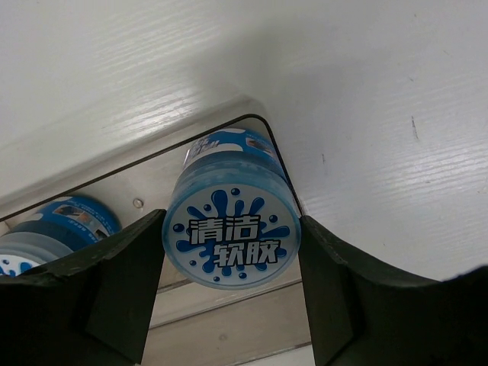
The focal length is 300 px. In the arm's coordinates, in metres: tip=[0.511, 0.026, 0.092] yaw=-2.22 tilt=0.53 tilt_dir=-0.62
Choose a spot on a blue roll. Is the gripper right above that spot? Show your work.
Blue roll: at (232, 238)
Spot straight below the gripper: (231, 219)
Error right in the image ≈ 0.002 m
Error up in the image ≈ 0.001 m
Image right, in the arm's axes = (cos(yaw), sin(yaw)) = (cos(-2.22), sin(-2.22)) = (-0.605, -0.797)
Image up, in the arm's axes = (-sin(yaw), cos(yaw)) = (0.797, -0.605)
Move = error right × image right + error up × image up = 0.002 × (-0.605, -0.797) + 0.001 × (0.797, -0.605) = (0.000, -0.002) m
Target = tip + move = (0.511, 0.026) + (0.000, -0.002) = (0.511, 0.024) m
Distance to move = √(0.000² + (-0.002)²) = 0.002 m
Lined up (within 0.02 m)? 0.002 < 0.02, so yes
